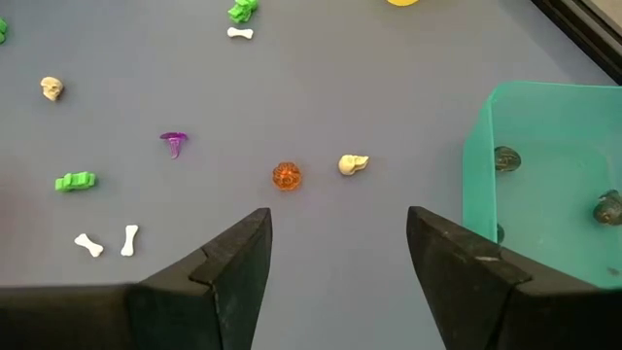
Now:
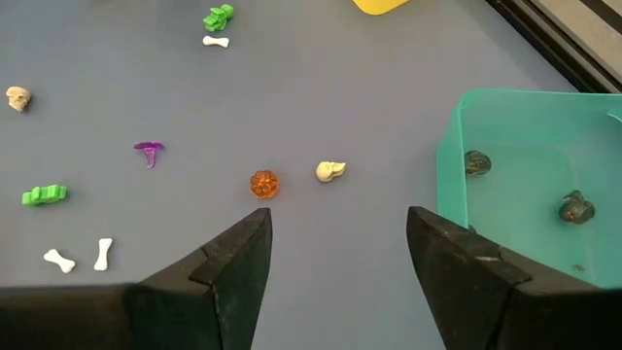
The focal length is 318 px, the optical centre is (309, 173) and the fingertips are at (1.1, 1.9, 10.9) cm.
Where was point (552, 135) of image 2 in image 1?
[587, 131]
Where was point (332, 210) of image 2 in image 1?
[354, 204]
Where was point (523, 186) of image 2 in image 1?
[554, 184]
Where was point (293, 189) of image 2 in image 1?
[315, 181]
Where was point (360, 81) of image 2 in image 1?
[384, 73]
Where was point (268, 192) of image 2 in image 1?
[290, 184]
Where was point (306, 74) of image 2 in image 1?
[330, 66]
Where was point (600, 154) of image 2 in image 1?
out of view
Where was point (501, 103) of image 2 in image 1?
[534, 97]
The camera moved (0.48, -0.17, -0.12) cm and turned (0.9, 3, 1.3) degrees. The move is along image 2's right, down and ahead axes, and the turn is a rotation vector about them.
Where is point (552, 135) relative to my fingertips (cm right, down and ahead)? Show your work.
In image 1: (587, 131)
Lens distortion: small
Without the rotation = (587, 131) rotated by (-0.9, -3, -1.3) degrees = (557, 132)
Shift in x = 557 - 552 = 5 px, too small to triangulate
Estimated depth ≈ 25.1 cm
Right of the camera ≈ 19.4 cm
Down from the camera ≈ -3.0 cm
From the fingertips = (right, down, depth) - fingertips = (19.4, -3.0, 25.1) - (1.1, 1.9, 10.9) = (18.3, -4.9, 14.2) cm
Between the fingers? no
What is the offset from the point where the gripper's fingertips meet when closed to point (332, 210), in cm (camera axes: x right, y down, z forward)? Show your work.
In image 1: (354, 204)
Lens distortion: small
Without the rotation = (354, 204) rotated by (-0.9, -3, -1.3) degrees = (338, 208)
Shift in x = 338 - 332 = 6 px, too small to triangulate
Estimated depth ≈ 25.7 cm
Right of the camera = (x - centre x) × depth / focal length = (332 - 309) × 25.7 / 318 = 1.9 cm
Down from the camera = (y - centre y) × depth / focal length = (210 - 173) × 25.7 / 318 = 3.0 cm
From the fingertips = (right, down, depth) - fingertips = (1.9, 3.0, 25.7) - (1.1, 1.9, 10.9) = (0.8, 1.1, 14.8) cm
Between the fingers? no
